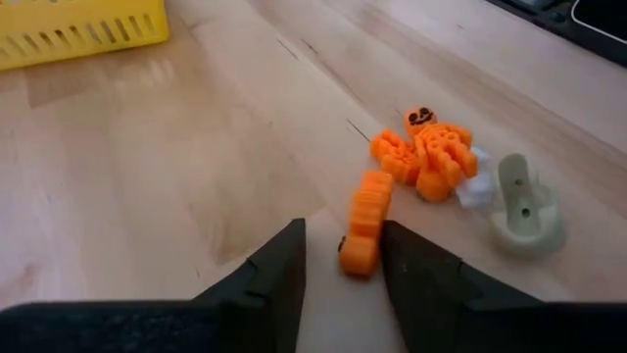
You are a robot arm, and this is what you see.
<question>Imagine someone sliding the tan skull at (525, 205) over to the orange pumpkin-headed skeleton at (430, 152). Right or left, in the image?
A. left
B. right</question>
<answer>A</answer>
<question>Is the perpendicular distance from the white trinket at (474, 188) to the gripper's pointing axis greater than 1 inch?
A. Yes
B. No</question>
<answer>A</answer>
<question>Which vertical direction in image space decreases the gripper's distance from the orange pumpkin-headed skeleton at (430, 152)?
A. down
B. up</question>
<answer>B</answer>
<question>If the robot picked up the orange pumpkin-headed skeleton at (430, 152), which way would it have to carry it in the image to reach the tan skull at (525, 205), down or up?
A. down
B. up</question>
<answer>A</answer>
